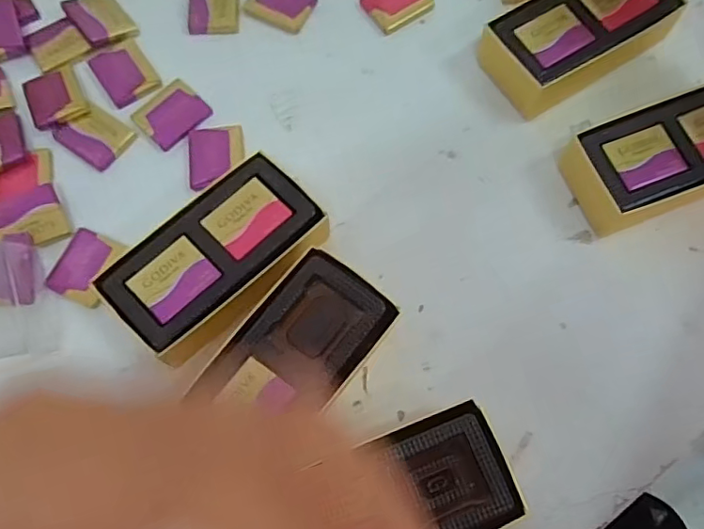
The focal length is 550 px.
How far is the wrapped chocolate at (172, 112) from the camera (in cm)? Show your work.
Edges: (147, 137), (196, 93)
True size ≈ 4.1 cm
Size in the image = sqrt((196 - 147)^2 + (137 - 93)^2) = 66 px
Distance from the camera = focal length * true size / size in the image = 550 * 4.1 / 66 = 34.2 cm
